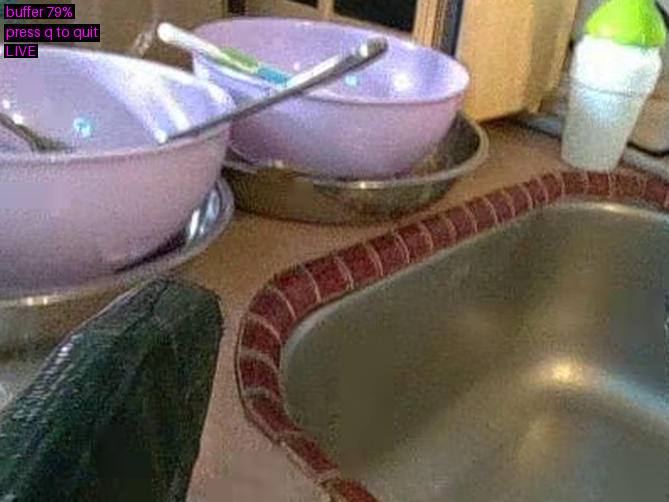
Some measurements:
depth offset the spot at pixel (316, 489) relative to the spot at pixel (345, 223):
-13.7 cm.
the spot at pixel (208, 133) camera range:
23.2 cm.
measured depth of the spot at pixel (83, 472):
6.2 cm.
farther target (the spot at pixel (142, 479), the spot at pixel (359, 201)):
The spot at pixel (359, 201).
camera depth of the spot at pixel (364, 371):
31.7 cm.
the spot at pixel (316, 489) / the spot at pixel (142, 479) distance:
11.6 cm.
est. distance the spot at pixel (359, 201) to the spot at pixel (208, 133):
9.4 cm.
